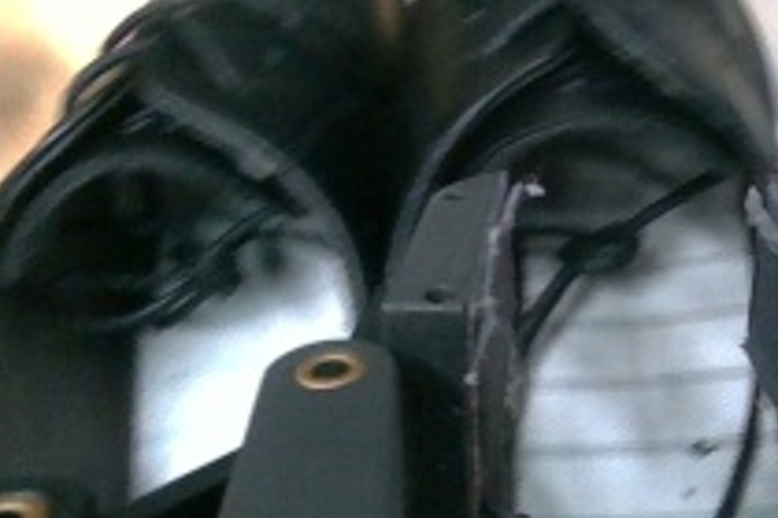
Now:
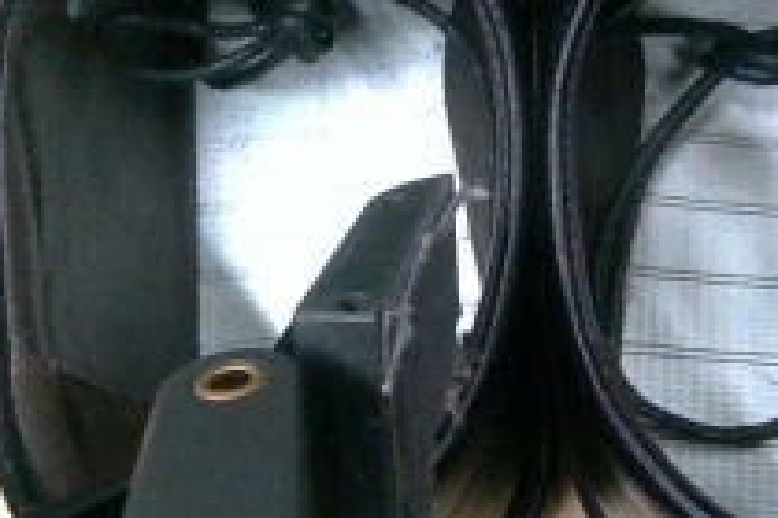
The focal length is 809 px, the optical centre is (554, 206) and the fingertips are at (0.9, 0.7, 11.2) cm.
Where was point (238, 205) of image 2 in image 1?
[176, 433]
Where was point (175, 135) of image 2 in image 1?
[116, 380]
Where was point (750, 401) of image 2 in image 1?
out of view
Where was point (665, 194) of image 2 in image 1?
[548, 378]
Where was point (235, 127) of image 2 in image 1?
[172, 366]
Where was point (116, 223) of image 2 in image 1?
[47, 458]
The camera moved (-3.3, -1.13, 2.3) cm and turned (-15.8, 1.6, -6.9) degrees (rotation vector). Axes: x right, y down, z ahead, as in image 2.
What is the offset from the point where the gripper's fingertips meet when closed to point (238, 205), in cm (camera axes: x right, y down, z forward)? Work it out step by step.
Same point in image 1: (176, 433)
Lens distortion: small
Without the rotation = (176, 433) rotated by (15.8, -1.6, 6.9) degrees = (149, 159)
Disparity in x = 149 - 238 = -89 px
Pixels from centre = 149 - 554 = -405 px
Depth = (focal length × move right - pixels from centre × move ahead) / disparity = (809 × (-3.3) - (-405) × 2.3) / (-89) = (-2669.7 - (-931.5)) / (-89) = -1738.2 / (-89) = 19.5 cm
Right of the camera = (x - centre x) × depth / focal length = (238 - 554) × 19.5 / 809 = -7.6 cm
Down from the camera = (y - centre y) × depth / focal length = (205 - 206) × 19.5 / 809 = 0.0 cm
Offset = (right, down, depth) - fingertips = (-7.6, 0.0, 19.5) - (0.9, 0.7, 11.2) = (-8.5, -0.7, 8.3) cm
Would closing now pinch that exact spot? no
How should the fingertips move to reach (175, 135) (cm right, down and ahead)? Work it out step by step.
Same point in image 1: (116, 380)
Lens distortion: small
Without the rotation = (116, 380) rotated by (15.8, -1.6, 6.9) degrees = (87, 100)
Disparity in x = 87 - 175 = -88 px
Pixels from centre = 87 - 554 = -467 px
Depth = (focal length × move right - pixels from centre × move ahead) / disparity = (809 × (-3.3) - (-467) × 2.3) / (-88) = (-2669.7 - (-1074.1)) / (-88) = -1595.6 / (-88) = 18.1 cm
Right of the camera = (x - centre x) × depth / focal length = (175 - 554) × 18.1 / 809 = -8.5 cm
Down from the camera = (y - centre y) × depth / focal length = (135 - 206) × 18.1 / 809 = -1.6 cm
Offset = (right, down, depth) - fingertips = (-8.5, -1.6, 18.1) - (0.9, 0.7, 11.2) = (-9.4, -2.3, 6.9) cm
Would closing now pinch that exact spot? no
